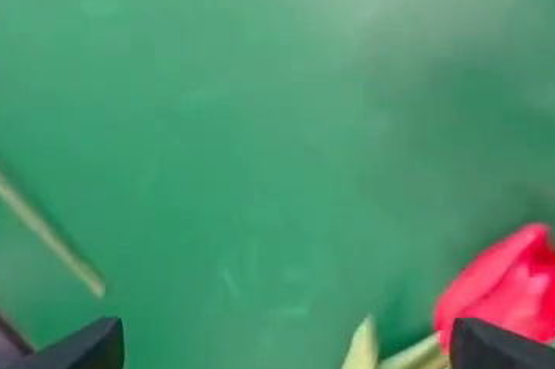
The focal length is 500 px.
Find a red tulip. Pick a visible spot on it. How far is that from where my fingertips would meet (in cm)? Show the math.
Where the fingertips would meet: pixel (301, 342), depth ≈ 10.9 cm
Red tulip: pixel (527, 287), depth ≈ 14.5 cm
Forward = object depth − fingertip depth = 14.5 − 10.9 = 3.6 cm
Right of the fingertips ≈ 6.9 cm
Down from the fingertips ≈ -1.0 cm
Total distance = √(forward² + right² + down²) = √(3.6² + 6.9² + (-1.0)²) = 7.8 cm
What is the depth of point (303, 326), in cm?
23.1
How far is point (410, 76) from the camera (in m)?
0.17
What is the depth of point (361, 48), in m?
0.17
